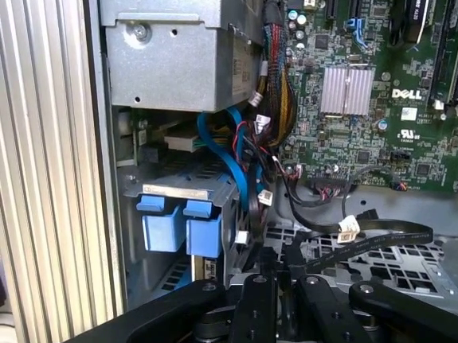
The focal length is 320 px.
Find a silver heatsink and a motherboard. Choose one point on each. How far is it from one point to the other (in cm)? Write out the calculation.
Silver heatsink: pixel (347, 87), depth ≈ 28.5 cm
Motherboard: pixel (432, 72), depth ≈ 27.7 cm
Offset across the image ≈ 7.5 cm
Depth offset = 28.5 - 27.7 = 0.8 cm
Distance = sqrt(offset across the image^2 + depth offset^2) = sqrt(7.5^2 + 0.8^2) = 7.5 cm
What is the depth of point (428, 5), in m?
0.204
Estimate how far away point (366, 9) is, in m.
0.273
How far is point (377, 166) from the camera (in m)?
0.308
